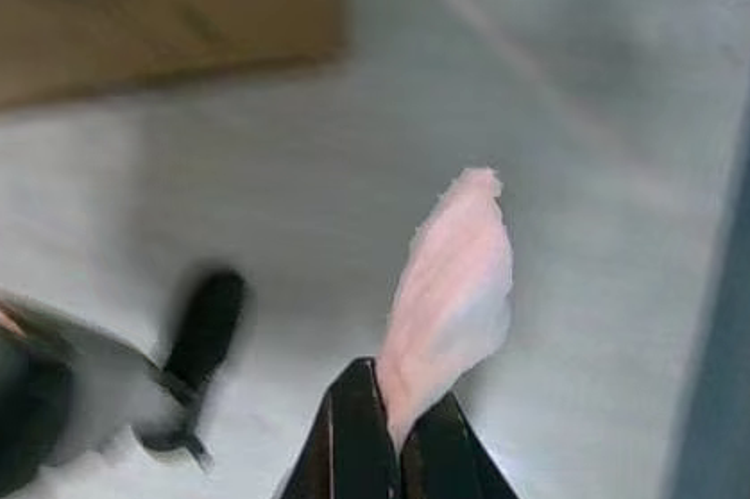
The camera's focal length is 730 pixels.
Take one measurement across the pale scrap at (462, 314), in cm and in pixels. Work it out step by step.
Real size ≈ 1.6 cm
Edge pixels: (394, 295), (507, 328)
Size in the image = √((507 - 394)² + (328 - 295)²) = 118 px
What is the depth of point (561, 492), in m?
0.588
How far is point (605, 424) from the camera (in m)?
0.583
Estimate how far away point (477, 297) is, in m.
0.082
